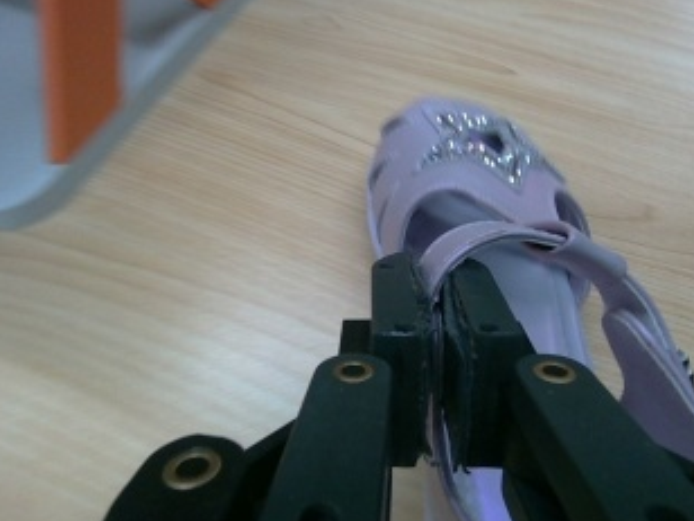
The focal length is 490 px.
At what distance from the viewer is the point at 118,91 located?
210 millimetres

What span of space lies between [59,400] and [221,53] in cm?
17.2

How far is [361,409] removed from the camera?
0.205 feet

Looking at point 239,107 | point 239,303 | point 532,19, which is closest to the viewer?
point 239,303

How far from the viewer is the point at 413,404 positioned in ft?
0.254

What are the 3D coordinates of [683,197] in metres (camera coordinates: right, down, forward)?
(0.140, -0.026, 0.193)

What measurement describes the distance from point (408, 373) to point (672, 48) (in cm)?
25.6

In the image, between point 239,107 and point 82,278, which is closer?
point 82,278

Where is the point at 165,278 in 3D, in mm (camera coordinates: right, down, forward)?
(-66, 7, 186)

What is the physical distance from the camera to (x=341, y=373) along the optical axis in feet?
0.235

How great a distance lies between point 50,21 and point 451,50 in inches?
6.68

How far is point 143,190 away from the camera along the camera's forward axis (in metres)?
0.207

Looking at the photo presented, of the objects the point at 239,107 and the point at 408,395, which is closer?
the point at 408,395

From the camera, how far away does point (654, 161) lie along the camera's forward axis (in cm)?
20.2

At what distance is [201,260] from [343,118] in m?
0.090

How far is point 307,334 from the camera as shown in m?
0.172

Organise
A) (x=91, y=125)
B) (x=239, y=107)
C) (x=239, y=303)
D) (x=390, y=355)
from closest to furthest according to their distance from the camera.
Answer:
(x=390, y=355) < (x=239, y=303) < (x=91, y=125) < (x=239, y=107)

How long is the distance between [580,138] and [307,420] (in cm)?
19.9

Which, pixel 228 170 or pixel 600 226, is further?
pixel 228 170

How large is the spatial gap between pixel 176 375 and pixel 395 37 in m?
0.191

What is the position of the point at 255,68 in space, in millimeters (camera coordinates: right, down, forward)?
(-44, -93, 241)

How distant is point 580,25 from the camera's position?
248 millimetres

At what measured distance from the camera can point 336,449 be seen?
5.6 centimetres
